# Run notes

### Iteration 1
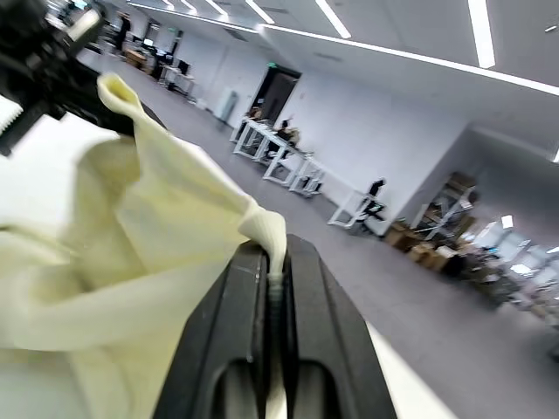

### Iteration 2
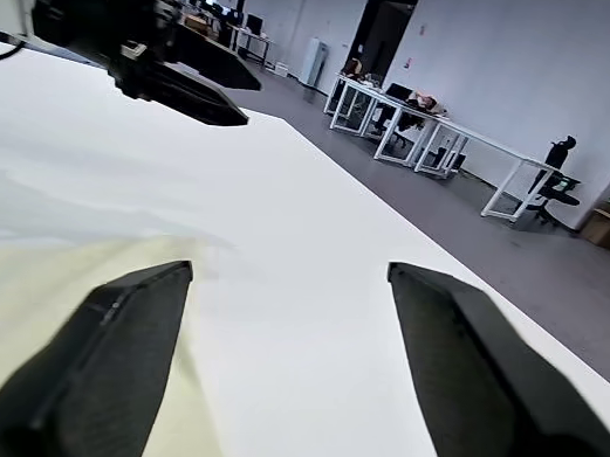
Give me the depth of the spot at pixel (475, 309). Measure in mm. About 66 millimeters.
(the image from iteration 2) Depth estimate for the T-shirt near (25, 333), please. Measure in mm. About 177 millimeters.
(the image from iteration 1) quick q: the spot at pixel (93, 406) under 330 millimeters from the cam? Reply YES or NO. YES.
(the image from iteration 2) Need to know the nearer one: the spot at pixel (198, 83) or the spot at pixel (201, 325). The spot at pixel (201, 325).
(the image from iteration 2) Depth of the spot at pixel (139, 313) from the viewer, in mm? About 69 millimeters.
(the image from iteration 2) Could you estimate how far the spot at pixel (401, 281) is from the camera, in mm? About 94 millimeters.
